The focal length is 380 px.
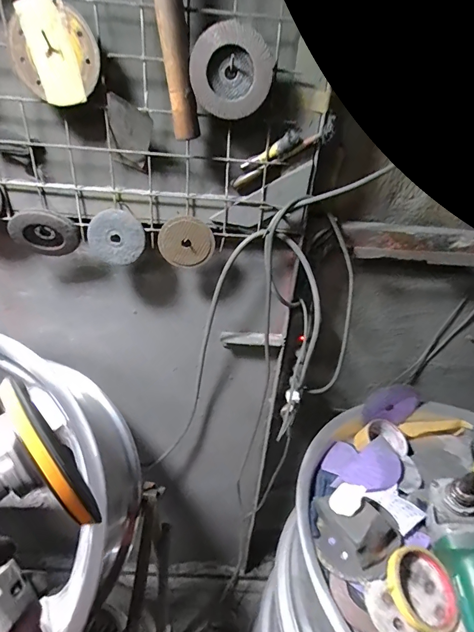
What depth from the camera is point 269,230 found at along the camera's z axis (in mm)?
582

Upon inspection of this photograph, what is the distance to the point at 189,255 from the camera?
2.032 ft

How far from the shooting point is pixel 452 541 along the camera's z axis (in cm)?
45.8

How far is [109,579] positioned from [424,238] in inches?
30.53

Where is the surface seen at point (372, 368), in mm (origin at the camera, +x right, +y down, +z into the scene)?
(307, 118, 872)

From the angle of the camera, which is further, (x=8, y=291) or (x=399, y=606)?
(x=8, y=291)

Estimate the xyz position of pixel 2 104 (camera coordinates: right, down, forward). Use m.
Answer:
(-0.317, -0.285, 0.518)

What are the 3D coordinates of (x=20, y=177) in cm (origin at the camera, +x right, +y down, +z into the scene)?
(-31.7, -20.2, 56.1)

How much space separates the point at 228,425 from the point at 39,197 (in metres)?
0.59

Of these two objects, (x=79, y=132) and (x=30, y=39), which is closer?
(x=30, y=39)

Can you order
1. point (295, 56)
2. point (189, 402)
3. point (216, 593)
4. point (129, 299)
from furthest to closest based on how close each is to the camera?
point (216, 593) → point (189, 402) → point (129, 299) → point (295, 56)

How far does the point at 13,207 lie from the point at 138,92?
258mm

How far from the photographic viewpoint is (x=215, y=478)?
3.180ft

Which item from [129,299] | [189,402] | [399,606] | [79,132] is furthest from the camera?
[189,402]

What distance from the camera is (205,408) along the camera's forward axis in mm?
838

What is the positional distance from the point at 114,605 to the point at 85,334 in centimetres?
56.7

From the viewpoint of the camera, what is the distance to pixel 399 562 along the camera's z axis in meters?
0.47

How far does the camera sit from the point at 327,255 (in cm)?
68.9

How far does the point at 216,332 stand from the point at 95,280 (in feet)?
0.80

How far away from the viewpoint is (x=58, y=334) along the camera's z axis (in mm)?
782

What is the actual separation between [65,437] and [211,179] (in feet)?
1.35

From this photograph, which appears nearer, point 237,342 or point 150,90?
point 150,90

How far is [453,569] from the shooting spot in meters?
0.45
